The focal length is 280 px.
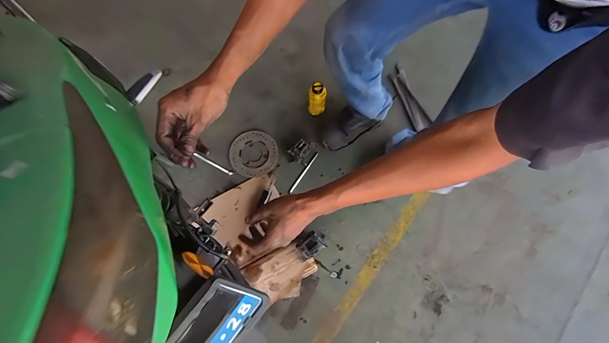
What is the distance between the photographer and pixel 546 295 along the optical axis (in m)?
0.94

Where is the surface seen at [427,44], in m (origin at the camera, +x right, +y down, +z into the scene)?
(0.469, -0.483, 1.079)

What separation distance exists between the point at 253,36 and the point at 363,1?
0.901 ft

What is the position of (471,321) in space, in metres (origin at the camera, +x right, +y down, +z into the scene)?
(0.517, 0.464, 0.877)

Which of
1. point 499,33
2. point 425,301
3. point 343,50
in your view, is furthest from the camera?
point 425,301

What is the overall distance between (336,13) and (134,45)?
3.480ft

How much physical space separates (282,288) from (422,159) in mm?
708

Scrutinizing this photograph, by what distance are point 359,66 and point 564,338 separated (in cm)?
106.0

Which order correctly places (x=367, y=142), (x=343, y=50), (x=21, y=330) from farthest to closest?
(x=367, y=142)
(x=343, y=50)
(x=21, y=330)

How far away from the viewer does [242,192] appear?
100.1 cm

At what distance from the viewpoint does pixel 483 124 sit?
0.31 metres

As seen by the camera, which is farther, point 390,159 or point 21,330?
point 390,159

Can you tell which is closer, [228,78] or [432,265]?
[228,78]

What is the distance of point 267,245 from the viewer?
1.595ft

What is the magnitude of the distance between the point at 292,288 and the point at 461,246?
1.898 ft

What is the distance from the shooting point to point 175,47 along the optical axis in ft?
4.34

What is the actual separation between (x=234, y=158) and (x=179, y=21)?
80.0 cm

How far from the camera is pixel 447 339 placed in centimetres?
98.2

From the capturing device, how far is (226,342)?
15.91 inches

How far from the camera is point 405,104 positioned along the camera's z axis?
3.588 ft

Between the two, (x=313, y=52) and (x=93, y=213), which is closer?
(x=93, y=213)

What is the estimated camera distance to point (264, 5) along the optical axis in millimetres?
392

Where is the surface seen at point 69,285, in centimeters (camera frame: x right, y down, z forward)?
(-14.1, 6.8, 17.0)
